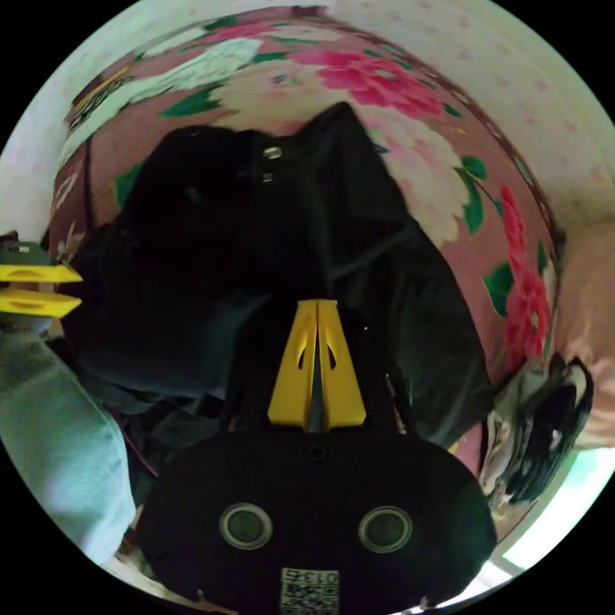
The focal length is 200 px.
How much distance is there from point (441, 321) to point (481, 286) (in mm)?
189

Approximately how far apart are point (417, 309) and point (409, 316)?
0.060 feet

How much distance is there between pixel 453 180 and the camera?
0.329m

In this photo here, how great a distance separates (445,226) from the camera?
1.020ft

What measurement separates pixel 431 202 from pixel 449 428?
0.440 meters

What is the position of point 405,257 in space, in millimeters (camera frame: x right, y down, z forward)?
(144, -73, 260)

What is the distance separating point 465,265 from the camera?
12.38 inches

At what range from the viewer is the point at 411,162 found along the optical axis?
0.310m

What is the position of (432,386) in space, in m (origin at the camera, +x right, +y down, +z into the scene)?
(0.194, 0.125, 0.256)

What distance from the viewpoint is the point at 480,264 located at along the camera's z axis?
1.061 ft

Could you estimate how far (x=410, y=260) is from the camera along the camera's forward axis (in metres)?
0.261

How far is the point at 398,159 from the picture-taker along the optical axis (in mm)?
305

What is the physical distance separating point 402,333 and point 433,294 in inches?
3.38

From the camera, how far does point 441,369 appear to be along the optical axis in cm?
26.0

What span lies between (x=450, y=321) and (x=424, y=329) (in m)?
0.063

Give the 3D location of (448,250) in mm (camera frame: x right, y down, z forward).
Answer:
(272, -110, 308)

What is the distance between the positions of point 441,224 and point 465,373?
286 mm

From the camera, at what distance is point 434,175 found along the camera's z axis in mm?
318
